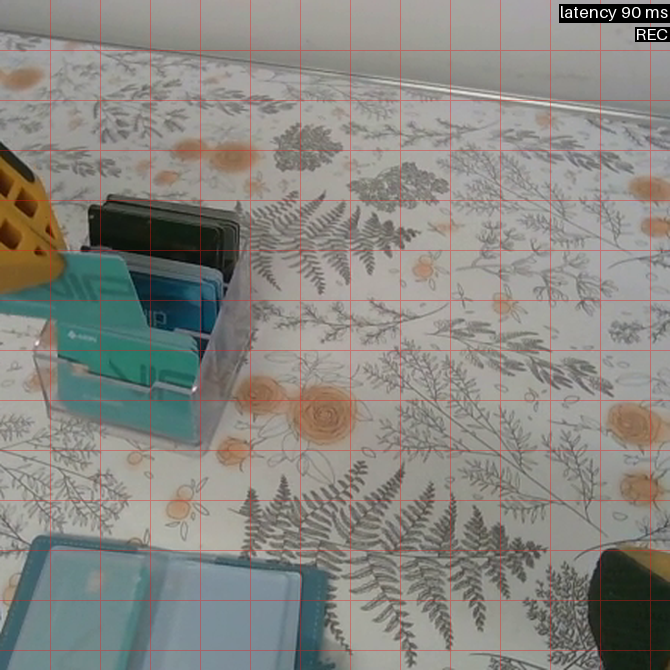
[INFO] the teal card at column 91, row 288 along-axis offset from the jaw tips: 20.2 centimetres
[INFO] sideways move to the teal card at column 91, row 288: left: 9.5 centimetres
